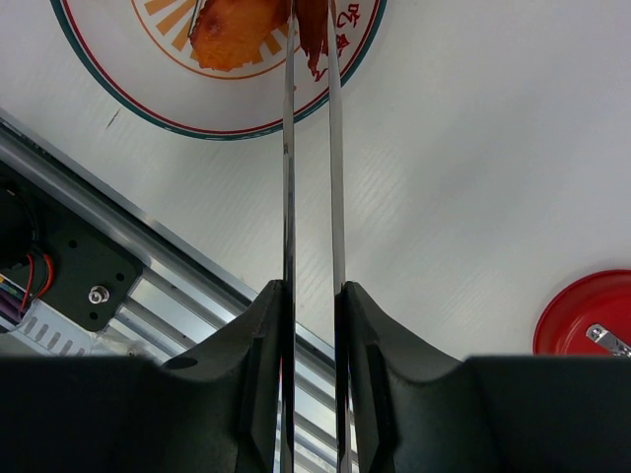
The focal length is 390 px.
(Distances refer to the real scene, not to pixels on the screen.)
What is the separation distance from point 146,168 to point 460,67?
0.221 metres

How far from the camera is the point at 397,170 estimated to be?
0.263 m

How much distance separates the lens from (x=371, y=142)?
0.850ft

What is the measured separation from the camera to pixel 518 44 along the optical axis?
0.241 metres

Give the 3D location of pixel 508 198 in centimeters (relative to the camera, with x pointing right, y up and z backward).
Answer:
(13.1, 2.9, -26.6)

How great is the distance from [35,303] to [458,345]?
0.328 metres

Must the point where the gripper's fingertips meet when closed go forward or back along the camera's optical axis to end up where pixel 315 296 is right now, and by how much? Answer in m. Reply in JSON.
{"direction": "forward", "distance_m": 0.139}

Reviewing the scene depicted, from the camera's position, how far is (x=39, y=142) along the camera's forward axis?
26.8cm

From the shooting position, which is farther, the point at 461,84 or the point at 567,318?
the point at 567,318

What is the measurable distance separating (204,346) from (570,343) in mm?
279

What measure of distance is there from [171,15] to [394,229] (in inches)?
7.88

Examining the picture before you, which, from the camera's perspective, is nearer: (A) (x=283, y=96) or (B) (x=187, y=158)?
(A) (x=283, y=96)

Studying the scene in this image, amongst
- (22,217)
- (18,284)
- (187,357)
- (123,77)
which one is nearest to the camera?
(187,357)

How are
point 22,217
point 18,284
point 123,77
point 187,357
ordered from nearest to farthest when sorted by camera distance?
point 187,357 → point 123,77 → point 22,217 → point 18,284

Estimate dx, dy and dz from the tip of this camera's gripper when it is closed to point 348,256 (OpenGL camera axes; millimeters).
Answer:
(23, 8, -130)

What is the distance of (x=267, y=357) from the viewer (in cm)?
9.2

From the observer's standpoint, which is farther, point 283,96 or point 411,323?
point 411,323

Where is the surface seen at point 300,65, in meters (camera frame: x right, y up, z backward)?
(-0.012, 0.110, -0.241)

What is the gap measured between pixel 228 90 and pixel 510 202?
20.4 centimetres

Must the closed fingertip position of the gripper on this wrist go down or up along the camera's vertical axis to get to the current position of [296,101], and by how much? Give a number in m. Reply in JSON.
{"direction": "up", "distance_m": 0.106}

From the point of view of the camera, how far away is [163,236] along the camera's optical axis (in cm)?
28.5

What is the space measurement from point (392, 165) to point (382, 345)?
0.642ft

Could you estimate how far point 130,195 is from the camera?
0.898ft

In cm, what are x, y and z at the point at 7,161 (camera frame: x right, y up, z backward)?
(-21.9, 5.6, -26.8)

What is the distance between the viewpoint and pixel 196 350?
0.084 meters

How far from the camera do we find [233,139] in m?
0.238

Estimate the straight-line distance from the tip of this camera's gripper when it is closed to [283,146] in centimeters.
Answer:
13.9
